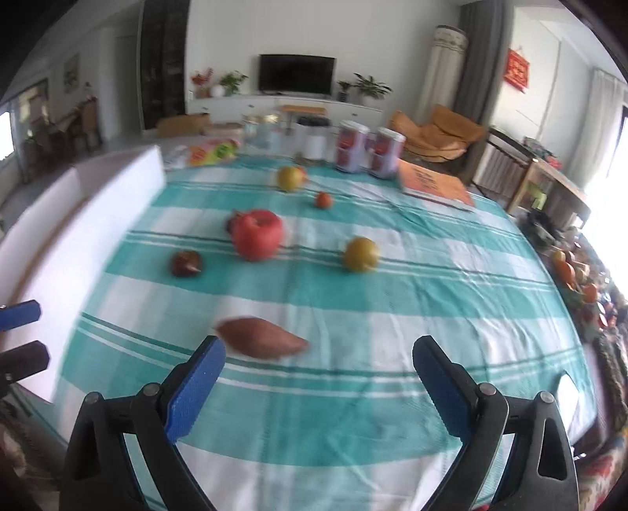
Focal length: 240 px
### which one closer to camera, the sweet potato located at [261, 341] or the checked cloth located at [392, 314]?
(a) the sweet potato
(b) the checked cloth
a

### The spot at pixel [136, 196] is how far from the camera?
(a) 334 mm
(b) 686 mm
a

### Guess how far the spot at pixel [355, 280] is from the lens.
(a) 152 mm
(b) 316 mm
b

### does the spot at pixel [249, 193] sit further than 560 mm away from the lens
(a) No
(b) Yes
a

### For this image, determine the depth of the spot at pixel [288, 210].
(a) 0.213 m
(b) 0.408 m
b

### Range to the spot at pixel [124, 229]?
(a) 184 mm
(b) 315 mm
b

